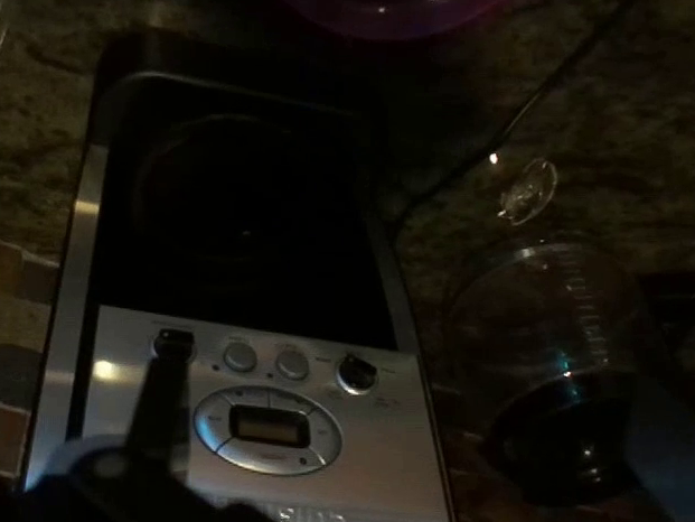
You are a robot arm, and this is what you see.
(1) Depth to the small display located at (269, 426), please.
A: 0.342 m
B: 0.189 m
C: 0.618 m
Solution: A
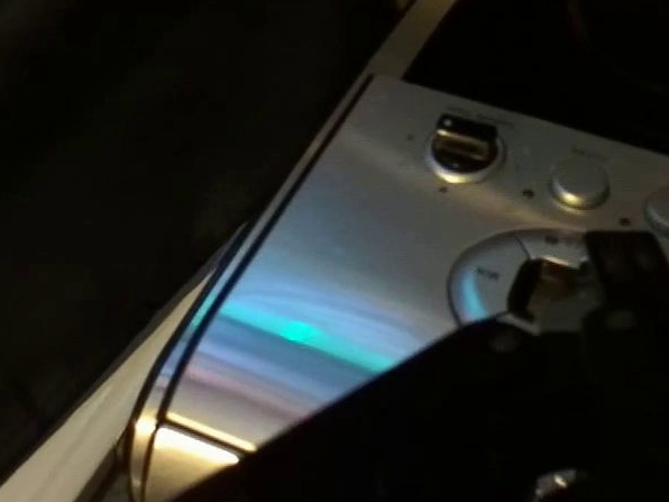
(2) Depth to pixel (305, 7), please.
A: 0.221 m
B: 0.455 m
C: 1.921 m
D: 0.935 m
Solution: B
